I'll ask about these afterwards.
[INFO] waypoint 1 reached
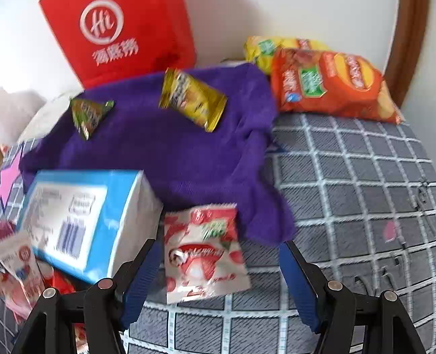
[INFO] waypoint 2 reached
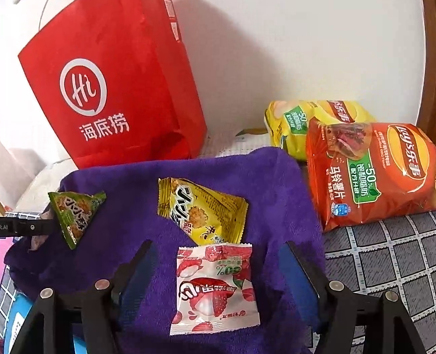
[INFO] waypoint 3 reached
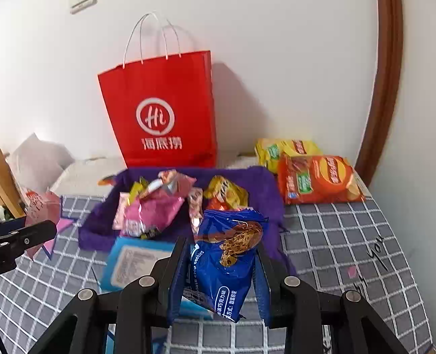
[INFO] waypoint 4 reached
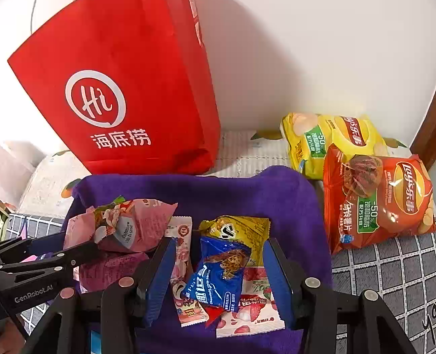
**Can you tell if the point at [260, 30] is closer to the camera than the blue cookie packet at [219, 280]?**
nope

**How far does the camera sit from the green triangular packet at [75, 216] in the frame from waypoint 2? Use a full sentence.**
Seen from the camera, the green triangular packet at [75, 216] in the frame from waypoint 2 lies at a depth of 21.0 cm.

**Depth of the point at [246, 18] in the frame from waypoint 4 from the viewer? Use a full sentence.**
The distance from the camera to the point at [246, 18] in the frame from waypoint 4 is 21.4 cm.

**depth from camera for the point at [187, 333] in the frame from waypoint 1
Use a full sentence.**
The point at [187, 333] in the frame from waypoint 1 is at a depth of 12.3 cm.

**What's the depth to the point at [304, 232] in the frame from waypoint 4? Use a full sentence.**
The point at [304, 232] in the frame from waypoint 4 is at a depth of 19.2 cm.

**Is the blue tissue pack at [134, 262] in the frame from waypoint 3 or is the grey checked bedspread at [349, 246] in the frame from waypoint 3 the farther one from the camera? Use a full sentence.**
Looking at the blue tissue pack at [134, 262] in the frame from waypoint 3 and the grey checked bedspread at [349, 246] in the frame from waypoint 3, the one further back is the grey checked bedspread.

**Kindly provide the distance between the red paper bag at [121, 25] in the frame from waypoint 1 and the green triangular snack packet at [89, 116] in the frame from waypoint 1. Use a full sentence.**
Going straight from the red paper bag at [121, 25] in the frame from waypoint 1 to the green triangular snack packet at [89, 116] in the frame from waypoint 1 covers 15.3 cm.

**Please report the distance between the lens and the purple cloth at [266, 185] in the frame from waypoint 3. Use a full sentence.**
The purple cloth at [266, 185] in the frame from waypoint 3 has a depth from the camera of 39.1 cm.

